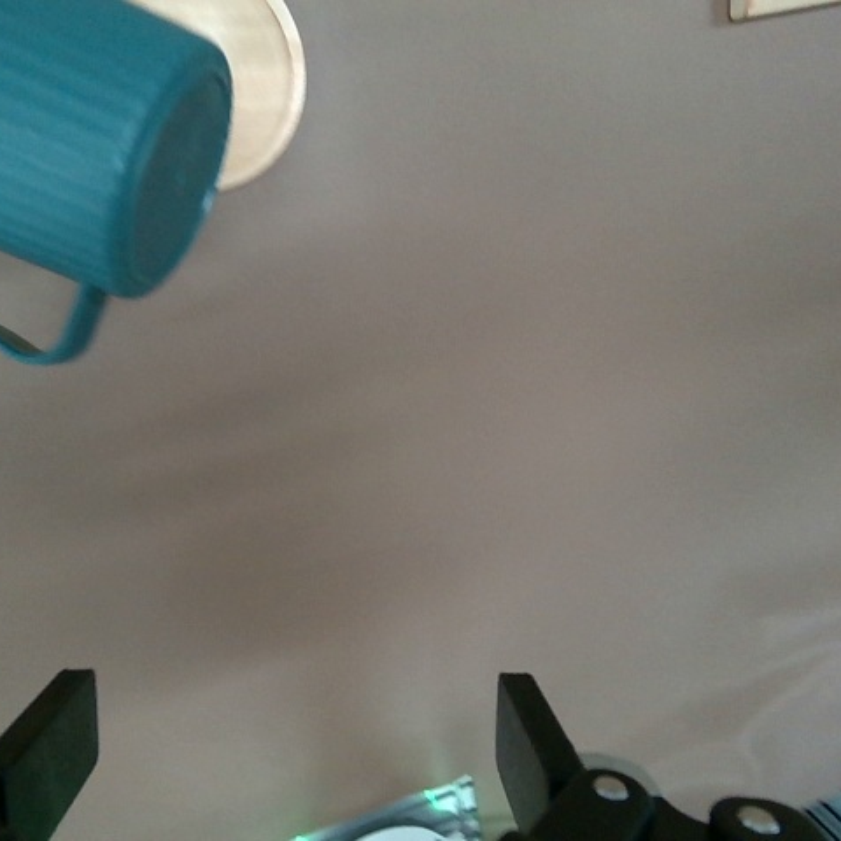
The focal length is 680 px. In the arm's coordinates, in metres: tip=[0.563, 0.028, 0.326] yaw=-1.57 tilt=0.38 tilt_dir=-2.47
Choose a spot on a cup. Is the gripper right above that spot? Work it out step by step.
Cup: at (6, 149)
Going straight down, the gripper lands at: (208, 345)
Offset right in the image ≈ -0.056 m
Offset up in the image ≈ 0.122 m
Image right, in the arm's axes = (cos(yaw), sin(yaw)) = (cos(-1.57), sin(-1.57)) = (0.001, -1.000)
Image up, in the arm's axes = (-sin(yaw), cos(yaw)) = (1.000, 0.001)
Move = offset right × image right + offset up × image up = -0.056 × (0.001, -1.000) + 0.122 × (1.000, 0.001) = (0.122, 0.056) m
Target = tip + move = (0.563, 0.028) + (0.122, 0.056) = (0.685, 0.084) m
Distance to move = √(0.122² + 0.056²) = 0.134 m
Lined up (within 0.02 m)? 0.134 ≥ 0.02, so no
